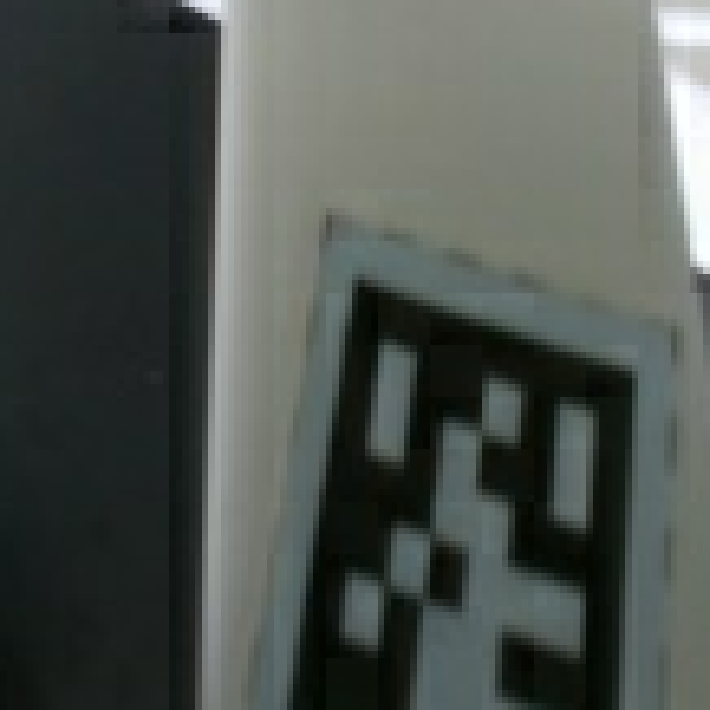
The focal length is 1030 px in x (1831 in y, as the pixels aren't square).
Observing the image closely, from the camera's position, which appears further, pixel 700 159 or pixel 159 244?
pixel 159 244

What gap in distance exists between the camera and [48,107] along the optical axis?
21.1cm

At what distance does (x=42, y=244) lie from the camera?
232 mm

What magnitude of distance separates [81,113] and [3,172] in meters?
0.02

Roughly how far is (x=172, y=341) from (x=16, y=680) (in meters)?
0.14

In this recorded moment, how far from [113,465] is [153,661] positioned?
2.50 inches

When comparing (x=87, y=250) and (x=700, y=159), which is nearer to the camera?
(x=700, y=159)

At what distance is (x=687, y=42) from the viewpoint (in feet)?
0.46

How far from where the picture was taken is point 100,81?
0.20 meters

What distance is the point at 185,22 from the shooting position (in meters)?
0.19

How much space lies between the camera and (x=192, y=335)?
0.24m

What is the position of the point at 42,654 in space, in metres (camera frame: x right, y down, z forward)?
(-0.099, 0.053, 0.334)

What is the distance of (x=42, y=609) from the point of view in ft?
1.04

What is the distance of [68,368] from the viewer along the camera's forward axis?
0.835ft

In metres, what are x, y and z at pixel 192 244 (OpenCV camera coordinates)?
(-0.035, -0.014, 0.224)

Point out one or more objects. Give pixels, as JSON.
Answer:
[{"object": "leg", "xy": [465, 283]}]

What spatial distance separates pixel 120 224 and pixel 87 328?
2.7 centimetres
